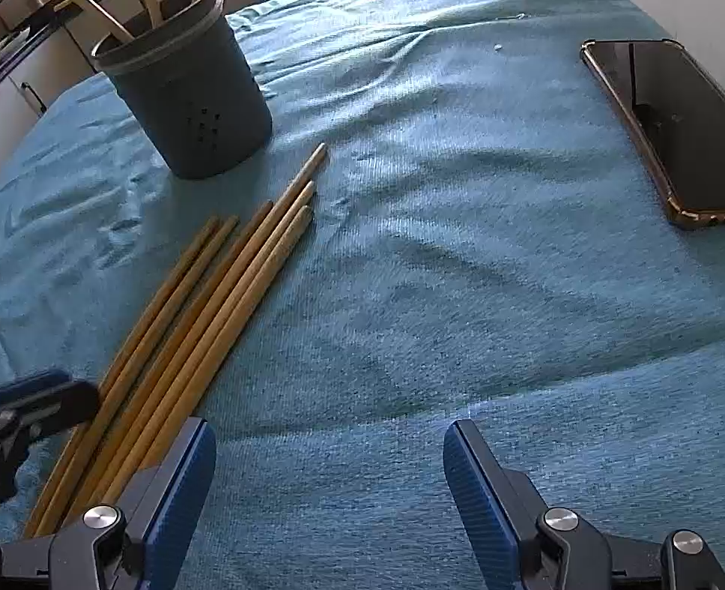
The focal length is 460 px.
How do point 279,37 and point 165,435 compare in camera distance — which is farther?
point 279,37

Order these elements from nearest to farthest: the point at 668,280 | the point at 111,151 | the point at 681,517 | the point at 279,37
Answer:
1. the point at 681,517
2. the point at 668,280
3. the point at 111,151
4. the point at 279,37

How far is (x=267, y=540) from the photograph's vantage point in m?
0.138

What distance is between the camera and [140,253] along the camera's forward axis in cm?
24.4

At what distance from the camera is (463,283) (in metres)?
0.179

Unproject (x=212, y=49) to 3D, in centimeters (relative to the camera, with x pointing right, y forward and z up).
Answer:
(-7.8, 21.3, 13.3)

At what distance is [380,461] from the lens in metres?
0.146

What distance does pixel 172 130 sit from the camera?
236mm

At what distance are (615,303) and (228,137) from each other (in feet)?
0.716

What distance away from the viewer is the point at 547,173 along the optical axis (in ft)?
0.658

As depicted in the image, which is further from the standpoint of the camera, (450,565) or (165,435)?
(165,435)

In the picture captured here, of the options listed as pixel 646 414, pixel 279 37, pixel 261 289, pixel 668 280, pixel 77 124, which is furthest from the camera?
pixel 77 124

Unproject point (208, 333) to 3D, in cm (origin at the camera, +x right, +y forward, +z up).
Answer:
(-6.6, 18.9, -1.6)

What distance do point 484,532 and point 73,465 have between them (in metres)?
0.176

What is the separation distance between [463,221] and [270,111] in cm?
17.1

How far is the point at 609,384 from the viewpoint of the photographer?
0.140 metres

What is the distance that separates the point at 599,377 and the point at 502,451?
0.043m

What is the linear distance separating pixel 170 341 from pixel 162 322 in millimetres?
15

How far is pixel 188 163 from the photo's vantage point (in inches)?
10.14

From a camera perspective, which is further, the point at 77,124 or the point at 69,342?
the point at 77,124

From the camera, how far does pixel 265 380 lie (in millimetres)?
176

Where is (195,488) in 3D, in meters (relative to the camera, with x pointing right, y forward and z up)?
(-0.039, 0.096, -0.045)

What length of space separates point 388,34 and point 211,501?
335mm
